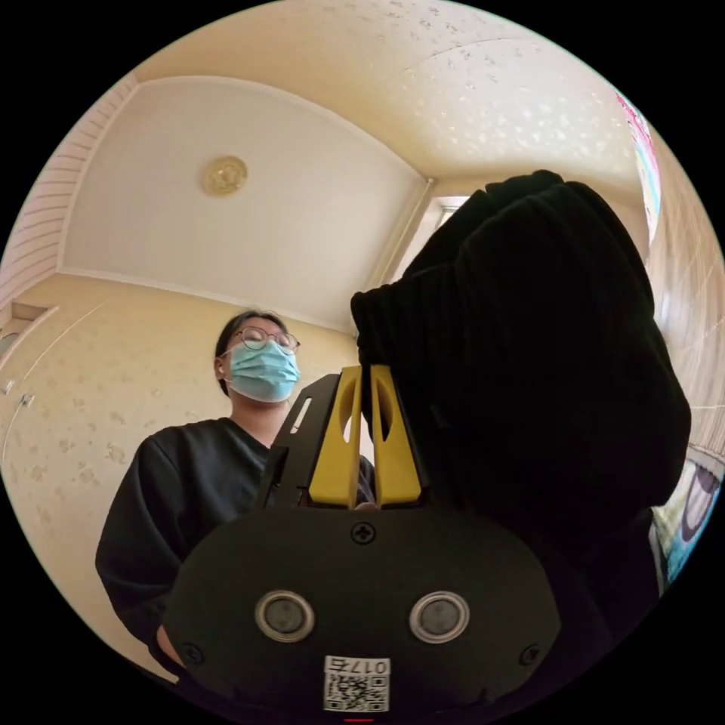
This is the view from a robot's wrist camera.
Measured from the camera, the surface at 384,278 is 264.0 cm away.
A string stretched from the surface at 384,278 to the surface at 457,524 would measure 288.9 cm.
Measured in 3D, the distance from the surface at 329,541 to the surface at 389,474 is 3.0 cm.
